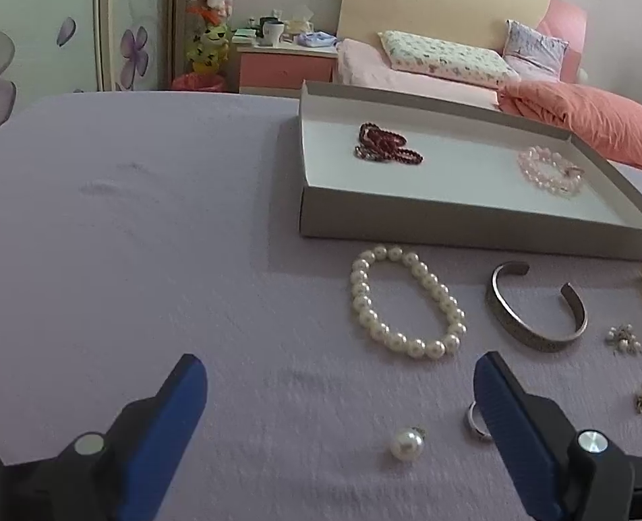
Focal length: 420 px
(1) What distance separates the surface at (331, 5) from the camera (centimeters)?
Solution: ~189.3 centimeters
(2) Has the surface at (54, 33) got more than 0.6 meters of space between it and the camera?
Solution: yes
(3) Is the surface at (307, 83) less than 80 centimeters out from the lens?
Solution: yes
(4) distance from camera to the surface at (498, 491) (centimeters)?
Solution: ~14.0 centimeters
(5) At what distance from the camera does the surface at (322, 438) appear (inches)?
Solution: ~6.1 inches
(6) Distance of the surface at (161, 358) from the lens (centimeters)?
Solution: ~17.3 centimeters
